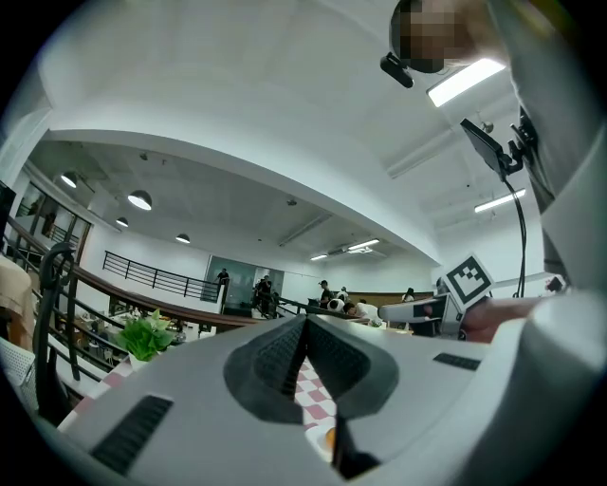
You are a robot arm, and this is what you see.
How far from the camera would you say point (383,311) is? Maybe 23.4cm.
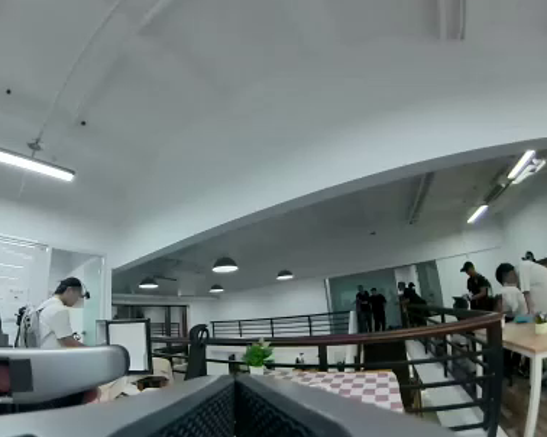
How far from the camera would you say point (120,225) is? Maybe 341.5cm.
